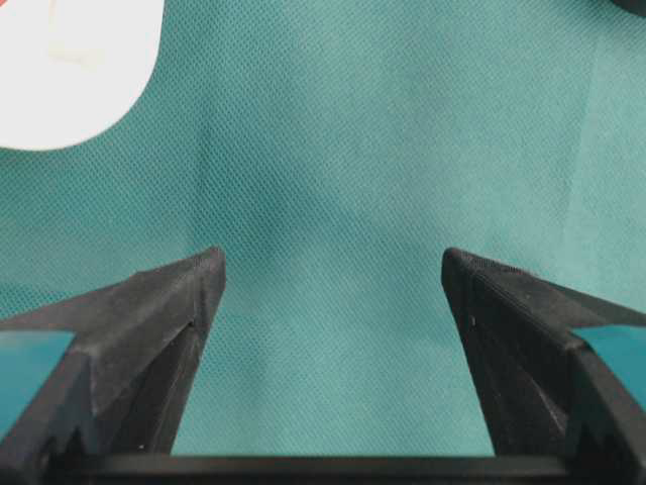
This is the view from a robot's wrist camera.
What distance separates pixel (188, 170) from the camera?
~204 mm.
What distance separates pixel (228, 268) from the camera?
~209 mm.
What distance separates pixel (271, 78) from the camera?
~204 mm.
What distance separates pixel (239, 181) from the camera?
~206 mm.
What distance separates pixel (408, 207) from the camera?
~211 mm.
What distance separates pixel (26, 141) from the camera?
~163 mm.
